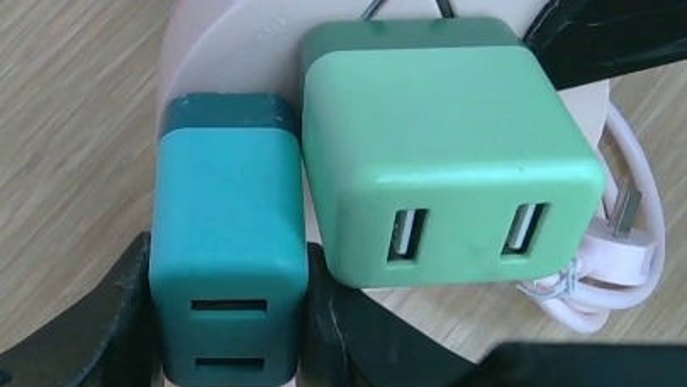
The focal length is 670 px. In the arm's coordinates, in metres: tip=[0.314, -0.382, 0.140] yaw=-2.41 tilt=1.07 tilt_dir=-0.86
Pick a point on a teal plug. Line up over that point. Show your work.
Teal plug: pixel (228, 241)
Spot straight below the gripper: (230, 258)
Error right in the image ≈ -0.001 m
Error up in the image ≈ -0.001 m
Image right, in the arm's axes = (cos(yaw), sin(yaw)) = (cos(-2.41), sin(-2.41)) = (-0.744, -0.668)
Image up, in the arm's axes = (-sin(yaw), cos(yaw)) = (0.668, -0.744)
Move = error right × image right + error up × image up = -0.001 × (-0.744, -0.668) + (-0.001) × (0.668, -0.744) = (0.000, 0.001) m
New position = tip + move = (0.314, -0.382) + (0.000, 0.001) = (0.314, -0.381) m
Length of the move = √(0.000² + 0.001²) = 0.001 m
Already lined up (within 0.02 m)? 0.001 < 0.02, so yes
